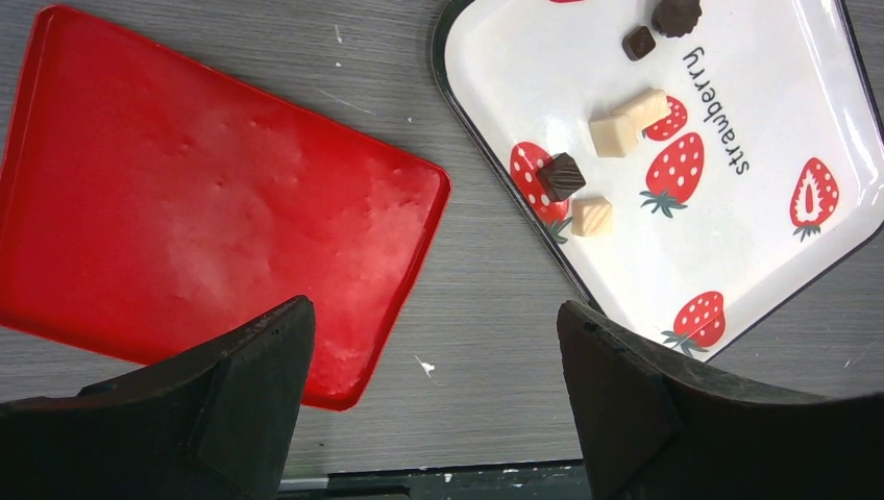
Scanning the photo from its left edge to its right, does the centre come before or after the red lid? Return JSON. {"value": "after"}
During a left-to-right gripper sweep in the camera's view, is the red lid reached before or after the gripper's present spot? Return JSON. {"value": "before"}
